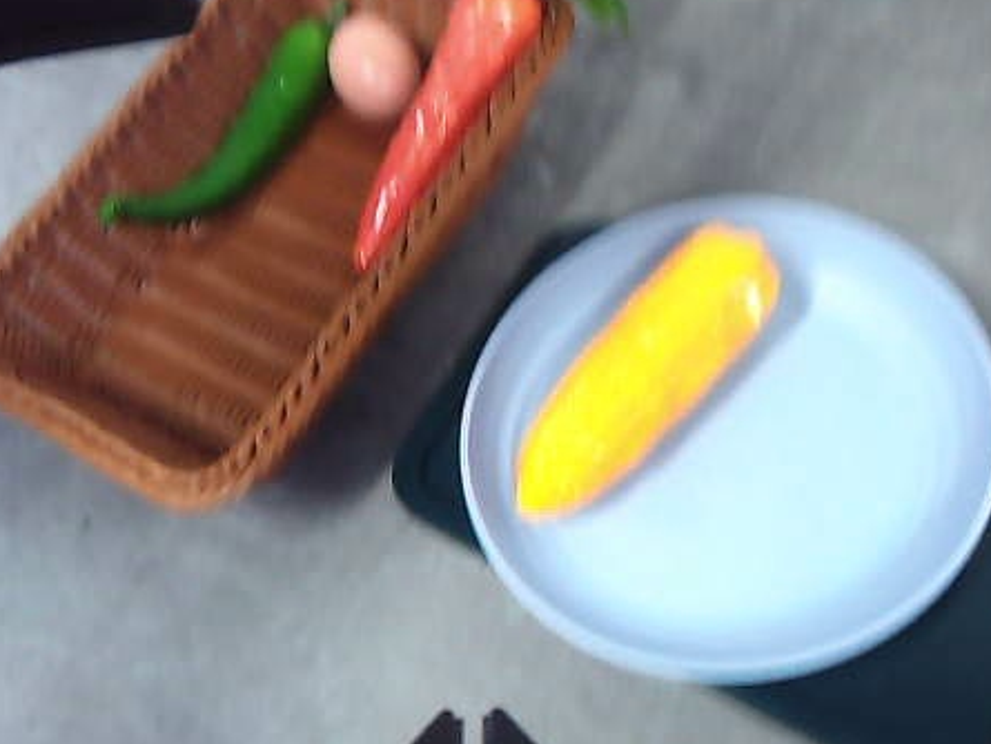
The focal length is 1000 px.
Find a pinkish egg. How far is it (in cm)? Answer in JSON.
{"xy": [373, 56], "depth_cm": 48.7}
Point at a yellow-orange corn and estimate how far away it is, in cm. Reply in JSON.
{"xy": [689, 321], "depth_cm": 37.8}
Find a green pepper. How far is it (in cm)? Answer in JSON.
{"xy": [295, 83], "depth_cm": 51.2}
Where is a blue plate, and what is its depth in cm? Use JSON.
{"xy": [813, 506], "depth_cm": 38.4}
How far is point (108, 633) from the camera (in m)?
0.448
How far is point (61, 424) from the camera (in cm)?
42.2
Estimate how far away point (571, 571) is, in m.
0.396
